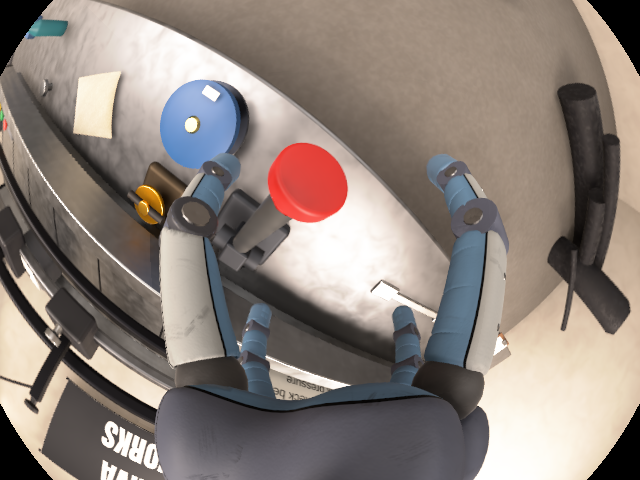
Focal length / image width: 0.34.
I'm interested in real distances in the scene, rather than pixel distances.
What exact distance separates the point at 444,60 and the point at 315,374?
67.15 inches

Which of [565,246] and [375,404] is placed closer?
[375,404]

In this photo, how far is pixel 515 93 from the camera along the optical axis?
0.865 meters

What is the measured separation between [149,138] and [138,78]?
0.173 m

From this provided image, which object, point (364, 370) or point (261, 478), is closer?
point (261, 478)

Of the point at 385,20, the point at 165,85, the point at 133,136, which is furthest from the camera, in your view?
the point at 385,20

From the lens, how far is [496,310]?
3.8 cm

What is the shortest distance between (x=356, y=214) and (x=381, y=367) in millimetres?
594

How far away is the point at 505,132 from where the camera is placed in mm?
1043

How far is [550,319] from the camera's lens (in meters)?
1.842

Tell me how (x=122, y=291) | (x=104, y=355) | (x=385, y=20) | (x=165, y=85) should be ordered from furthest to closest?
(x=104, y=355) → (x=385, y=20) → (x=122, y=291) → (x=165, y=85)

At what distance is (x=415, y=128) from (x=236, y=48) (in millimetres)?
1195

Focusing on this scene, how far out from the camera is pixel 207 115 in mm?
311

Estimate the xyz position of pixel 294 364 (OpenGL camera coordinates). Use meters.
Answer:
(-0.063, -0.310, -0.475)

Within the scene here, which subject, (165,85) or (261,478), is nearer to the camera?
(261,478)

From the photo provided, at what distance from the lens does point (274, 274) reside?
0.582 metres

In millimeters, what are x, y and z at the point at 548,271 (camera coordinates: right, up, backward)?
(3176, -438, -1774)

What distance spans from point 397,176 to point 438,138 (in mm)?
387

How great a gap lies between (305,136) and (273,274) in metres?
0.367

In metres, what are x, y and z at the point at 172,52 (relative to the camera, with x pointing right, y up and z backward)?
(-0.333, 0.423, -0.273)

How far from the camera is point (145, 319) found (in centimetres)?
62.4

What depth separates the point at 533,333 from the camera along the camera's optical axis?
200.5cm

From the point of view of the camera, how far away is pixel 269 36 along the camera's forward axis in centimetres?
82.8
